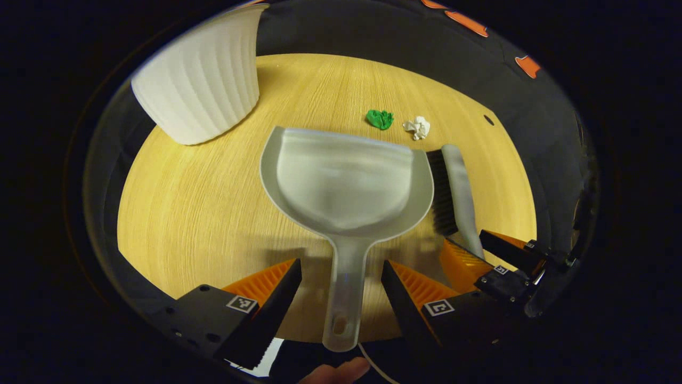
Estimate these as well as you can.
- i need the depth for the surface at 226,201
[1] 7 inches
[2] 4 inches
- 1
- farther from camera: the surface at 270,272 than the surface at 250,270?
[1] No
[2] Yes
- 1
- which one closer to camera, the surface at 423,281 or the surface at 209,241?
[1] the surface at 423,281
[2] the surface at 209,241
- 1
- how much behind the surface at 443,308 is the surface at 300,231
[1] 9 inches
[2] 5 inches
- 2
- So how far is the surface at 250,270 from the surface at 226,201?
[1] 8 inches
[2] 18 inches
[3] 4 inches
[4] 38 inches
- 3
